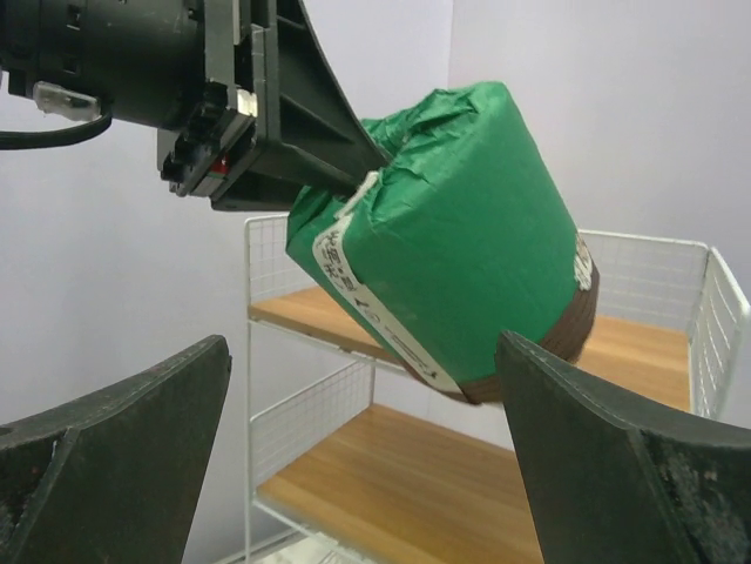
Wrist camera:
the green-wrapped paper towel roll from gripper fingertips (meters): 0.051
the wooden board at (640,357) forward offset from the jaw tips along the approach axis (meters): 0.078
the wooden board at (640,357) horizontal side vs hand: right
